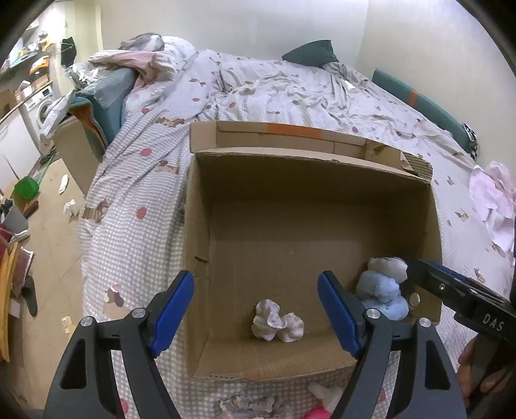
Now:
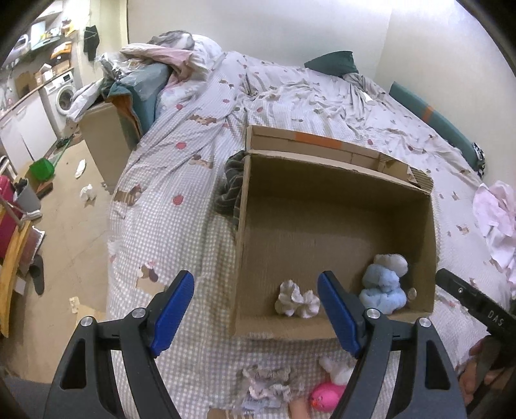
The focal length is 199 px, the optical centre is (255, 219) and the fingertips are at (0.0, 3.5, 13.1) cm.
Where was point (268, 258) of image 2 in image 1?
[238, 275]
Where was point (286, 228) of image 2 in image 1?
[259, 237]
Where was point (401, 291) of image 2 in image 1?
[402, 300]
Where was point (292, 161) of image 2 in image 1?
[251, 156]
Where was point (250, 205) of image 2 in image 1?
[212, 213]
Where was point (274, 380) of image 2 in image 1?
[256, 412]
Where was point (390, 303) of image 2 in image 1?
[390, 315]
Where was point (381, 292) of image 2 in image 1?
[378, 304]
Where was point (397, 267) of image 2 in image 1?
[396, 273]
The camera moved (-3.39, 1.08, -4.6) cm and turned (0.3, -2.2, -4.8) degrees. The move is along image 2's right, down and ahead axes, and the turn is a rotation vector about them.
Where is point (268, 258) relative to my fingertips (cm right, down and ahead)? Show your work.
Match in image 1: (238, 275)
Lens distortion: small
Corrected for the turn = (238, 275) rotated by (-0.3, 2.2, 4.8) degrees = (241, 275)
Disparity in x = 241 − 268 = -27 px
Pixels from centre = 241 − 255 = -14 px
Depth = (focal length × move right − pixels from centre × move ahead) ÷ disparity = (199 × (-3.39) − (-14) × (-4.6)) ÷ (-27) = (-674.61 − 64.4) ÷ (-27) = -739.01 ÷ (-27) = 27.4 cm
Right of the camera ≈ 1.7 cm
Down from the camera ≈ 5.5 cm
Offset = (right, down, depth) − fingertips = (1.7, 5.5, 27.4) − (0.0, 3.5, 13.1) = (1.7, 2.0, 14.3) cm
Between the fingers? no
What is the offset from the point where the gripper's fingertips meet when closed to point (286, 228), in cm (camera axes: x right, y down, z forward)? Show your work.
Match in image 1: (259, 237)
Lens distortion: small
Corrected for the turn = (259, 237) rotated by (-0.3, 2.2, 4.8) degrees = (265, 239)
Disparity in x = 265 − 286 = -21 px
Pixels from centre = 265 − 255 = 10 px
Depth = (focal length × move right − pixels from centre × move ahead) ÷ disparity = (199 × (-3.39) − 10 × (-4.6)) ÷ (-21) = (-674.61 − (-46)) ÷ (-21) = -628.61 ÷ (-21) = 29.9 cm
Right of the camera = (x − centre x) × depth ÷ focal length = (286 − 255) × 29.9 ÷ 199 = 4.7 cm
Down from the camera = (y − centre y) × depth ÷ focal length = (228 − 219) × 29.9 ÷ 199 = 1.4 cm
Offset = (right, down, depth) − fingertips = (4.7, 1.4, 29.9) − (0.0, 3.5, 13.1) = (4.7, -2.1, 16.8) cm
Between the fingers? no
